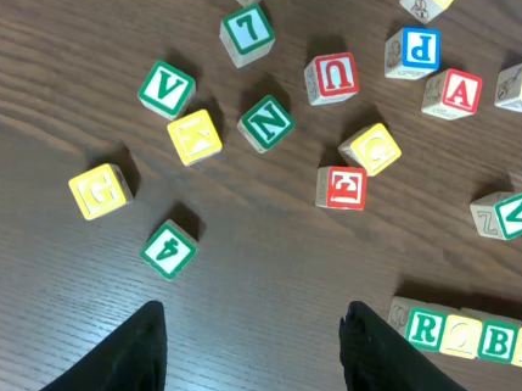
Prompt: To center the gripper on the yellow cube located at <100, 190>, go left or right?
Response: left

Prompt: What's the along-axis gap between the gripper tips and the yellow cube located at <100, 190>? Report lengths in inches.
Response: Still 6.6 in.

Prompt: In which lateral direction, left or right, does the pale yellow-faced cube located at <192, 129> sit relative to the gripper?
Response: Left, no doubt.

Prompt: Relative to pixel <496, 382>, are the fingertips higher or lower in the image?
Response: In the image, the fingertips appear higher than pixel <496, 382>.

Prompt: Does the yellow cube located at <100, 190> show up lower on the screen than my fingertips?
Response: No.

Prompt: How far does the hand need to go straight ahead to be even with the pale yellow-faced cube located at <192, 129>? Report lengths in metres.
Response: 0.193 m.

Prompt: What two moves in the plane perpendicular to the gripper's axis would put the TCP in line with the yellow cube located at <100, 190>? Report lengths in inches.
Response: You'd move 4.0 in left and 1.9 in down.

